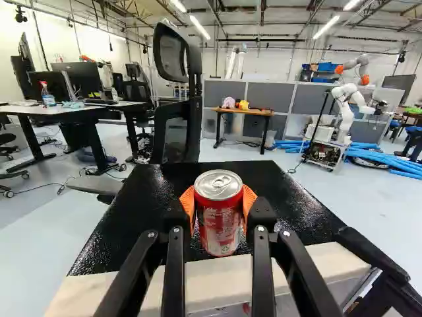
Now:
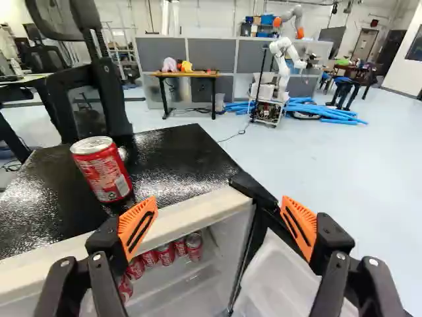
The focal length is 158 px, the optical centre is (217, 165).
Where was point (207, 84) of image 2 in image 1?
[260, 121]
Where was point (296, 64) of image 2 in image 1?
[362, 109]
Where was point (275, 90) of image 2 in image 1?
[334, 132]
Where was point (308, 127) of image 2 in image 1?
[374, 176]
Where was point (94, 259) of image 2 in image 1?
moved
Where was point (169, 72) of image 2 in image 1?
[228, 108]
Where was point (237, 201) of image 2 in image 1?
[355, 263]
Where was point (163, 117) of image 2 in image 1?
[214, 146]
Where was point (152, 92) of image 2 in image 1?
[208, 123]
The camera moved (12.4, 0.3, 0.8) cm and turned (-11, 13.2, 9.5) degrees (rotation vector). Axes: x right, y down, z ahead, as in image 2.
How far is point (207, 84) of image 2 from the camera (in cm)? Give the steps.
In image 1: (260, 121)
Lens distortion: small
Corrected for the turn = (260, 121) rotated by (11, -13.2, -9.5) degrees = (214, 84)
Disparity in x = 214 - 207 = 7 px, too small to triangulate
Depth ~ 299.1 cm
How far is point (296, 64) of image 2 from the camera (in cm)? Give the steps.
In image 1: (362, 109)
Lens distortion: small
Corrected for the turn = (362, 109) rotated by (11, -13.2, -9.5) degrees = (304, 65)
Disparity in x = 304 - 296 = 8 px, too small to triangulate
Depth ~ 228.1 cm
